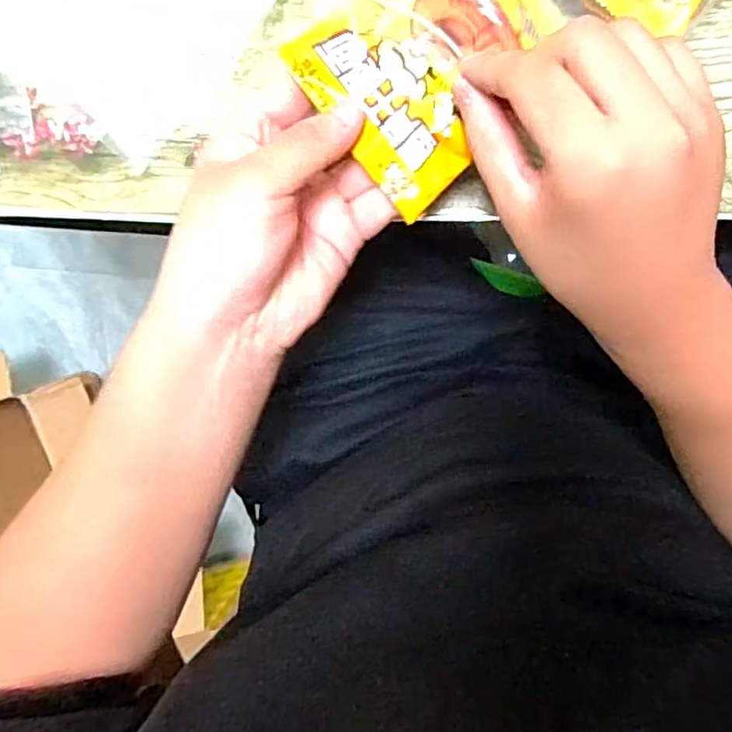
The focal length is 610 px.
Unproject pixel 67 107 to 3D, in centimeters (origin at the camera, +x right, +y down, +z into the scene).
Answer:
(-15.5, -14.1, 34.3)

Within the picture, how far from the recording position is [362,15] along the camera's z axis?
0.836ft

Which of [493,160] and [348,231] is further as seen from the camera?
[348,231]

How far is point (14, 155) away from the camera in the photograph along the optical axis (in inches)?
13.88

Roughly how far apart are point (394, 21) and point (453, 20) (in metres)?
0.025

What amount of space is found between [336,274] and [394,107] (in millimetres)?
80

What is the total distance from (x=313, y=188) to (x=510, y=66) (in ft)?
0.381

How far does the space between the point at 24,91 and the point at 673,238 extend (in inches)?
13.39

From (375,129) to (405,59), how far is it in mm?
32

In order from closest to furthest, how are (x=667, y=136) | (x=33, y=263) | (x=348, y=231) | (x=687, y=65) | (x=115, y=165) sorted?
(x=667, y=136) < (x=687, y=65) < (x=348, y=231) < (x=115, y=165) < (x=33, y=263)

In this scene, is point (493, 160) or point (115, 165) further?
point (115, 165)

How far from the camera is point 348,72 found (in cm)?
26.4

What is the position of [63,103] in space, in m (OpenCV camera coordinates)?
(-0.158, -0.143, 0.344)

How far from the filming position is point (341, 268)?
0.290m

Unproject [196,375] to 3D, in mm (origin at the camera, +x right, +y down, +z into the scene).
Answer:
(-68, 2, 273)

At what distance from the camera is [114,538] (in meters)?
0.310

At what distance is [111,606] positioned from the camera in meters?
0.317

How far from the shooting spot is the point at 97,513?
0.305 metres

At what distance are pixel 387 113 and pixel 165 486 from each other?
7.80 inches

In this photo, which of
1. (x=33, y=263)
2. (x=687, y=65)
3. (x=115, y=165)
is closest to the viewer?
(x=687, y=65)

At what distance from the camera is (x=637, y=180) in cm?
18.7

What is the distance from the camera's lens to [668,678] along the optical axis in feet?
0.916

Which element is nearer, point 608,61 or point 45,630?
point 608,61
